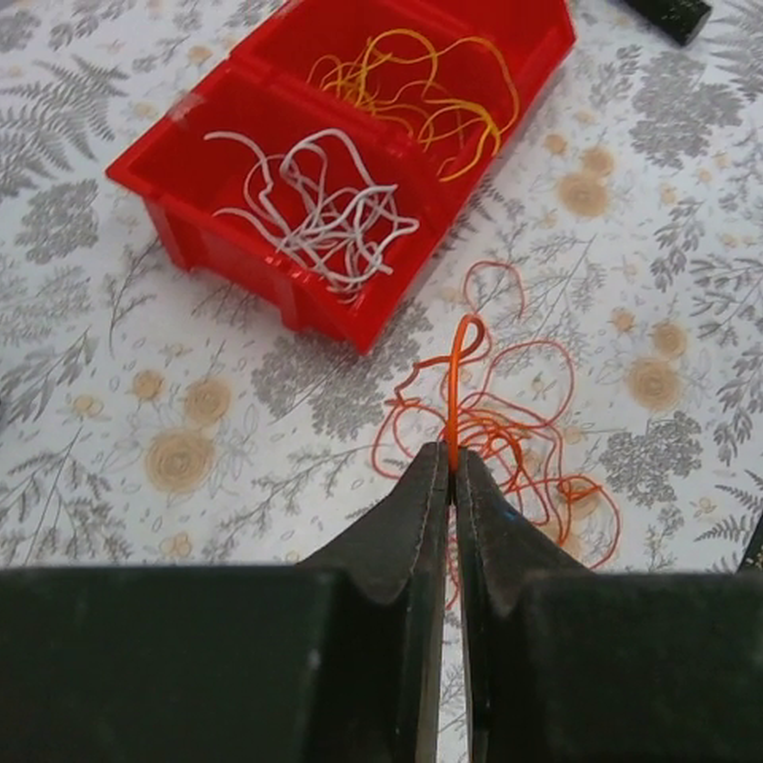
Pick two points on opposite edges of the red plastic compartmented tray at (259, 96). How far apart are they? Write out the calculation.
Physical size ≈ 18.3 cm
Opposite edges: (238, 45), (467, 198)
Size in the image = √((467 − 238)² + (198 − 45)²) = 275 px
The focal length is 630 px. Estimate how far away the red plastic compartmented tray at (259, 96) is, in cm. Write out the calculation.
Distance from the camera = focal length × physical size ÷ size in the image = 630 × 18.3 ÷ 275 = 41.9 cm
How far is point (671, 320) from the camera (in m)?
0.48
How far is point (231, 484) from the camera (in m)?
0.38
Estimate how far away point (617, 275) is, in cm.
48.9
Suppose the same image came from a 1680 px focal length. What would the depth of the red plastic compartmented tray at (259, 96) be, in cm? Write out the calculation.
Distance from the camera = focal length × physical size ÷ size in the image = 1680 × 18.3 ÷ 275 = 111.8 cm
